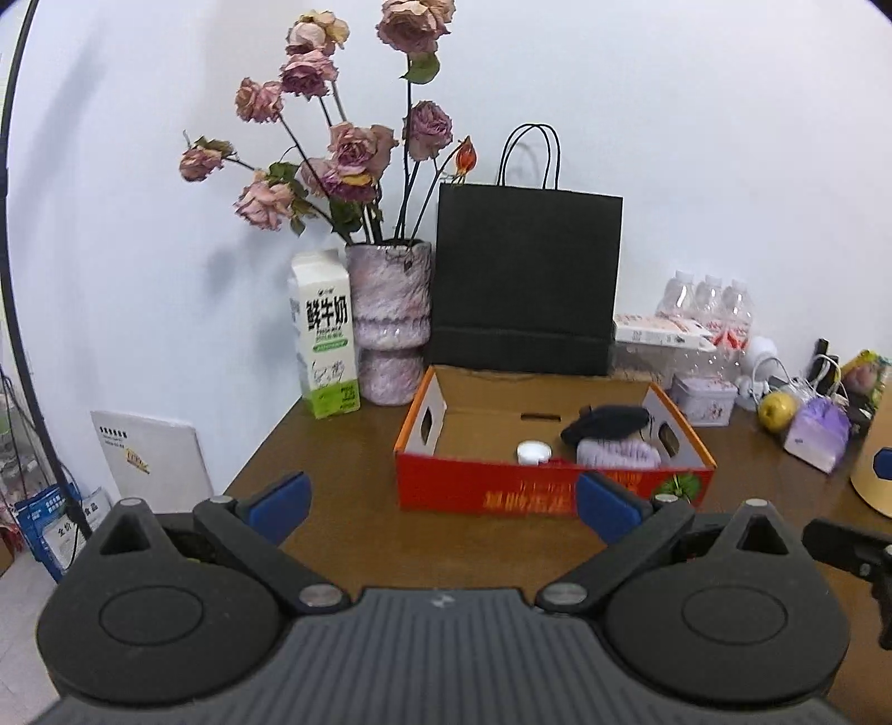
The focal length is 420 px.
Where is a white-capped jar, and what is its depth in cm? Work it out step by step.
Position in the image: (533, 452)
Edges: (515, 453), (552, 453)
Apparent span = 552 - 515 = 37 px
Real span ~ 4.5 cm
Distance = focal length * real span / apparent span = 420 * 4.5 / 37 = 51.1 cm
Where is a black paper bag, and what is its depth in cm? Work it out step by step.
Position in the image: (527, 279)
Edges: (434, 272), (616, 288)
Apparent span = sqrt((616 - 434)**2 + (288 - 272)**2) = 183 px
Real span ~ 25.1 cm
Distance = focal length * real span / apparent span = 420 * 25.1 / 183 = 57.6 cm
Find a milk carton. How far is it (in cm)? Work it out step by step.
Position in the image: (326, 341)
Edges: (315, 251), (332, 415)
Apparent span = sqrt((332 - 315)**2 + (415 - 251)**2) = 165 px
Real span ~ 23.6 cm
Distance = focal length * real span / apparent span = 420 * 23.6 / 165 = 60.1 cm
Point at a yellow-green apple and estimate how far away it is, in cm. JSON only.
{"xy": [776, 411], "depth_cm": 51.0}
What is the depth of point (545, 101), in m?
0.542
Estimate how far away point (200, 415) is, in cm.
81.6
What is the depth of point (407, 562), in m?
0.344
